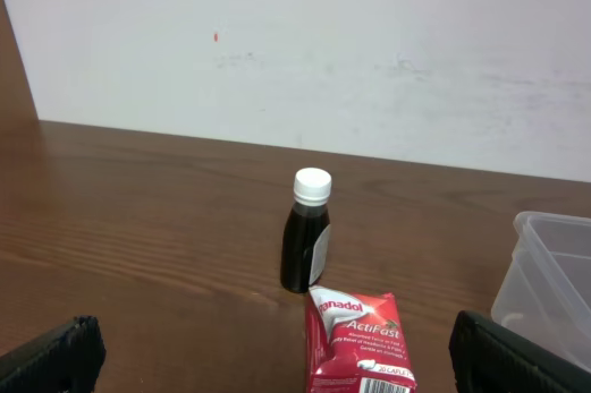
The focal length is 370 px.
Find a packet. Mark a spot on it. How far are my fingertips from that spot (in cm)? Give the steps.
Where the fingertips would meet: at (264, 332), depth ≈ 9.5 cm
Packet: at (357, 358), depth ≈ 23.9 cm
Ahead = object depth − fingertip depth = 23.9 − 9.5 = 14.4 cm
Right of the fingertips ≈ 5.9 cm
Down from the fingertips ≈ 6.8 cm
Distance = √(ahead² + right² + down²) = √(14.4² + 5.9² + 6.8²) = 17.0 cm
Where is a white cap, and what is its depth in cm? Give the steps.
Position in the image: (312, 185)
Edges: (312, 168), (312, 205)
Size in the image = 205 − 168 = 37 px
Real size ≈ 3.1 cm
Depth = focal length × real size / size in the image = 370 × 3.1 / 37 = 31.0 cm
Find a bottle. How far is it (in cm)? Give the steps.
Position in the image: (306, 231)
Edges: (284, 227), (329, 234)
Size in the image = √((329 − 284)² + (234 − 227)²) = 46 px
Real size ≈ 3.9 cm
Depth = focal length × real size / size in the image = 370 × 3.9 / 46 = 31.4 cm
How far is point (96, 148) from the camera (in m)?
0.594
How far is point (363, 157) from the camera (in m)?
0.603
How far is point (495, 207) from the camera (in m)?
0.485
